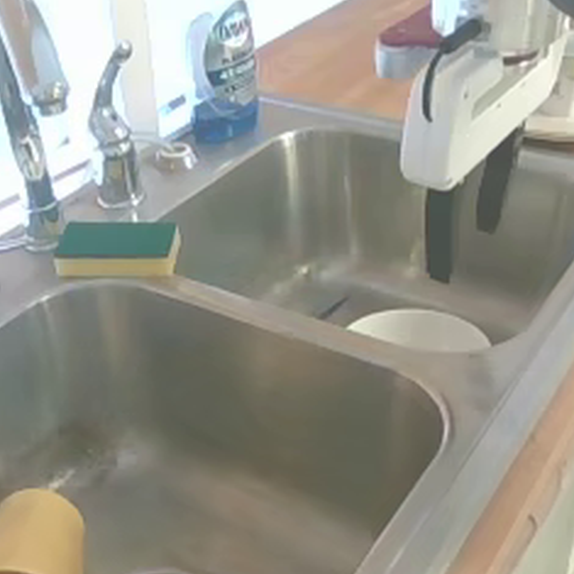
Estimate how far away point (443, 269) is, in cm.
71.6
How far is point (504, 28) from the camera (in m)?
0.61
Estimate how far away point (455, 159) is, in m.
0.62
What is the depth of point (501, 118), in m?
0.68
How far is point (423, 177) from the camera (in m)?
0.62
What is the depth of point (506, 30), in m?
0.61
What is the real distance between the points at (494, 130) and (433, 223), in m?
0.08
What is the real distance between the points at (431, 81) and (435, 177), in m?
0.06
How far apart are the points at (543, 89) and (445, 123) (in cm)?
17.2
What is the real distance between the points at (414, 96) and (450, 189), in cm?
8.2
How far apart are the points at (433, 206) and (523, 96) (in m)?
0.11
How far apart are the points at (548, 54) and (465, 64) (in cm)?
14.1
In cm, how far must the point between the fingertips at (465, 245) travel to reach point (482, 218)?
4.0
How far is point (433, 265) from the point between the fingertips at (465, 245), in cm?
4.9
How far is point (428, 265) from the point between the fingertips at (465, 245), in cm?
4.9
